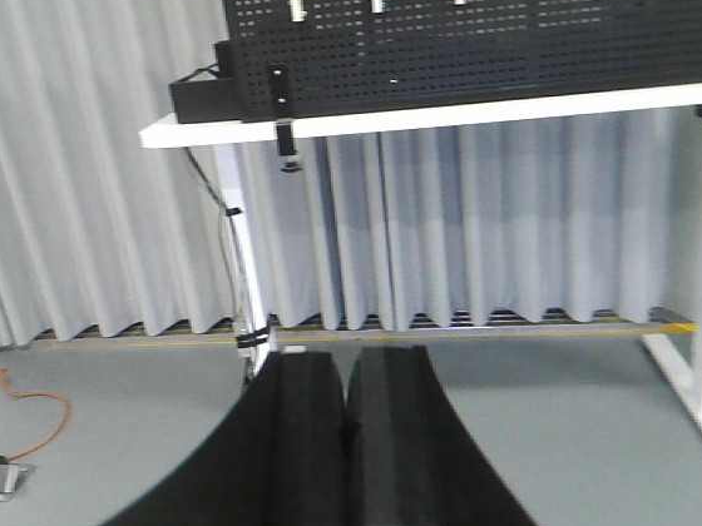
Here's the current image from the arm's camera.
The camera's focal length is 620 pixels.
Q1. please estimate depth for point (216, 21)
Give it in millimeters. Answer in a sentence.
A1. The distance between the lens and point (216, 21) is 1688 millimeters.

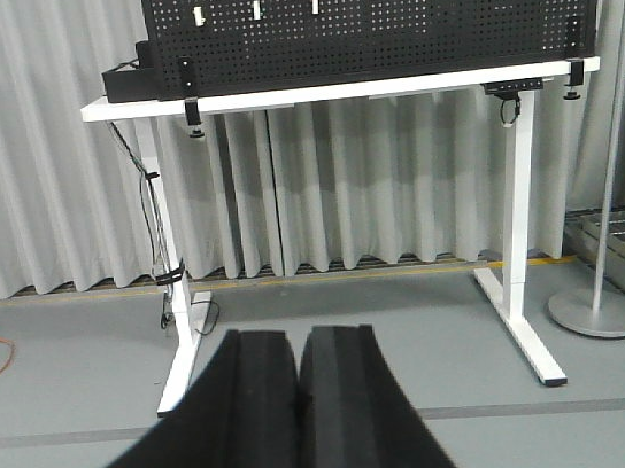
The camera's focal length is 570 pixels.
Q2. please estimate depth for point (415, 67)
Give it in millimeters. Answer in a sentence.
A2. The distance between the lens and point (415, 67) is 1290 millimeters.

